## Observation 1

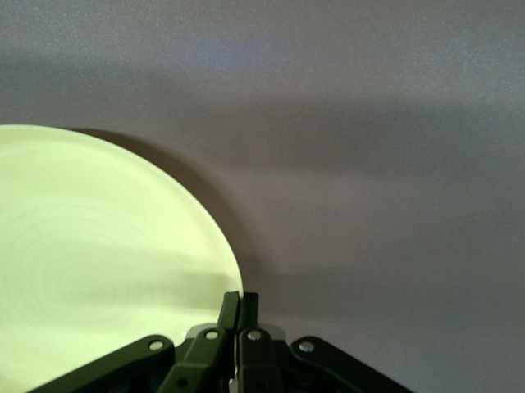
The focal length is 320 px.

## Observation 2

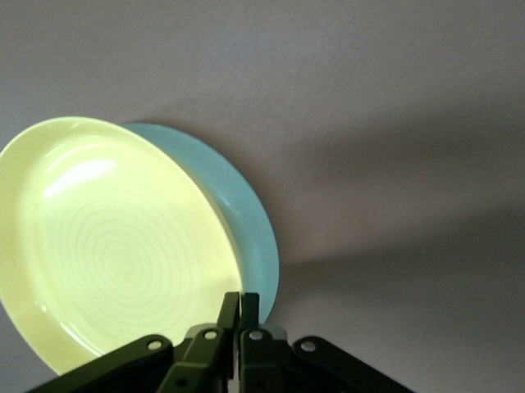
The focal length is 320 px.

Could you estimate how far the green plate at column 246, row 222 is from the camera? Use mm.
Roughly 184 millimetres from the viewpoint.
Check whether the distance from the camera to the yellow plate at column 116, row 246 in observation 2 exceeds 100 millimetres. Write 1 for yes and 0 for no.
1
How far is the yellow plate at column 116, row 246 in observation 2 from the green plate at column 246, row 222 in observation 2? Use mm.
Straight line: 75 millimetres.
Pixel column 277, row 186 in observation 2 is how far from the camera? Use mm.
Pixel column 277, row 186 in observation 2 sits about 189 millimetres away.
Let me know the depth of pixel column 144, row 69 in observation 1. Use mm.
Approximately 138 millimetres.
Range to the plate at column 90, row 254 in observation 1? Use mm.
It's 162 millimetres away.
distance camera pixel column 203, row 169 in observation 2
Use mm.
Somewhere near 177 millimetres.
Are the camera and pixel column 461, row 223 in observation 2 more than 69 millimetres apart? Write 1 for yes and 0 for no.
1
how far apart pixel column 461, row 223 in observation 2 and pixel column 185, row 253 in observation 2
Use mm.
Looks like 145 millimetres.
